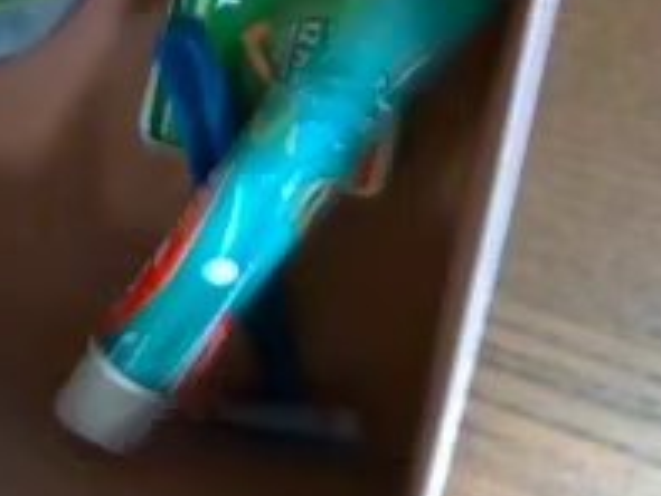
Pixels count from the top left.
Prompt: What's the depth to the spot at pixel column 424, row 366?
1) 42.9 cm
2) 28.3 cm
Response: 2

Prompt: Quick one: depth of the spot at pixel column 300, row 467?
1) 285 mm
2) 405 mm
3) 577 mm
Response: 1

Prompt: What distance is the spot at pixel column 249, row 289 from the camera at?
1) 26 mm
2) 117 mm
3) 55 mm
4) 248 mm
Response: 4

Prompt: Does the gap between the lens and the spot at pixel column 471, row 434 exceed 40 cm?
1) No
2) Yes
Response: 1

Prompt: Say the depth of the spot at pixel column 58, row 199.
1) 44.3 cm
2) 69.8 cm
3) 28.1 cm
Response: 3

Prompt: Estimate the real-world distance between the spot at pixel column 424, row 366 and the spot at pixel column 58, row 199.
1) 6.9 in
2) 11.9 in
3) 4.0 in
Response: 3

